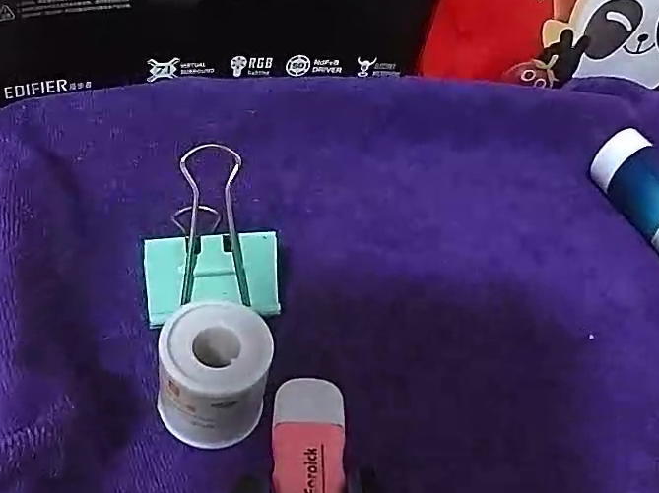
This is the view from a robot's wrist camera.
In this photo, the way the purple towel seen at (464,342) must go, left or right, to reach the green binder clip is left.
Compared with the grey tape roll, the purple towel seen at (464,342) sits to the right in the photo.
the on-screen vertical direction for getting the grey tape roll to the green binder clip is up
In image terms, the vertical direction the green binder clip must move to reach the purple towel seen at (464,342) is down.
